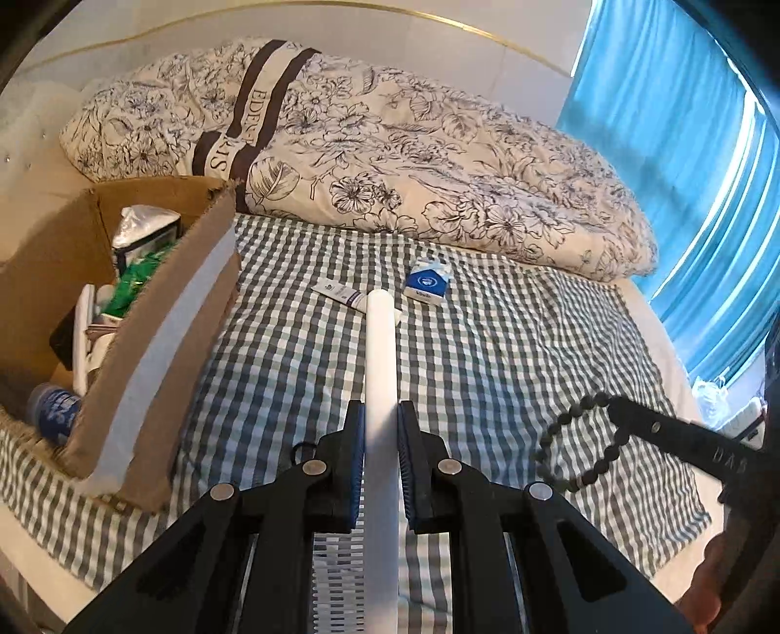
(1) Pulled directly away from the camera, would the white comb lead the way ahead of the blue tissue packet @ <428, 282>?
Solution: no
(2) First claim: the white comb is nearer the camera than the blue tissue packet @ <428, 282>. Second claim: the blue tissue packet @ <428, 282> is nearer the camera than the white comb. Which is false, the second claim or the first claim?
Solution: the second claim
